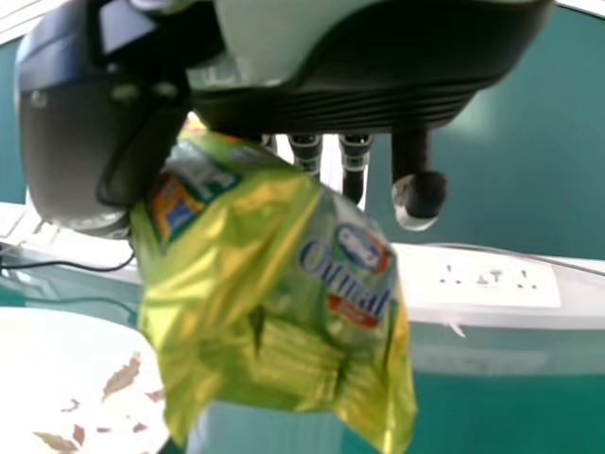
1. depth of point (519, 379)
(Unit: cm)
32.4 cm
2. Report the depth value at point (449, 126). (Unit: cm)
53.9 cm
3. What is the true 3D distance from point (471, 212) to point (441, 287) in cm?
14.3 cm
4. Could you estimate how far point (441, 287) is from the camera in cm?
47.1 cm
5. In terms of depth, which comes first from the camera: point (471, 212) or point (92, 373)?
point (92, 373)
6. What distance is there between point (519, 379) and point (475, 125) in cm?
38.6 cm
